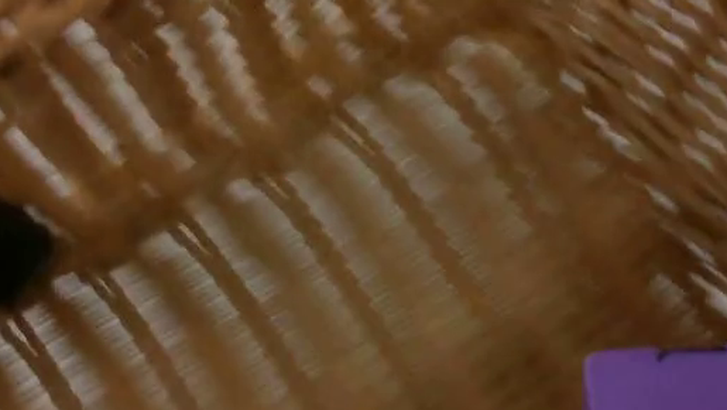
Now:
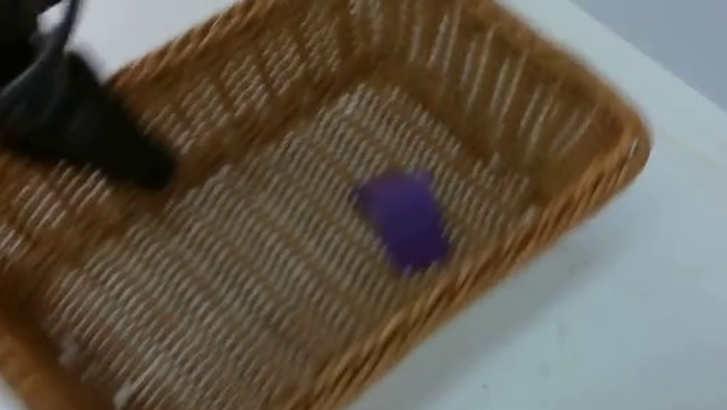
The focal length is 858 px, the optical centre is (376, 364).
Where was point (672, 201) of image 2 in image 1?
out of view
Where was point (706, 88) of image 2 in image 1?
out of view
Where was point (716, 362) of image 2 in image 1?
out of view
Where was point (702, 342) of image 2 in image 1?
out of view
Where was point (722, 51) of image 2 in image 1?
out of view
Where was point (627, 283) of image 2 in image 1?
out of view
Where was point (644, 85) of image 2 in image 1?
out of view
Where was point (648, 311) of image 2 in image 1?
out of view
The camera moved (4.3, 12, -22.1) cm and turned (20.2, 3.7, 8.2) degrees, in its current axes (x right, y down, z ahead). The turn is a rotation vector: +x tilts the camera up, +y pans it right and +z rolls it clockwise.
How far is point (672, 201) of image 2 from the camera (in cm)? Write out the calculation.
Match in image 1: out of view, so can't triangulate
Depth ≈ 63.9 cm
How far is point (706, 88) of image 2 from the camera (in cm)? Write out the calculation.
Match in image 1: out of view, so can't triangulate
Depth ≈ 70.2 cm
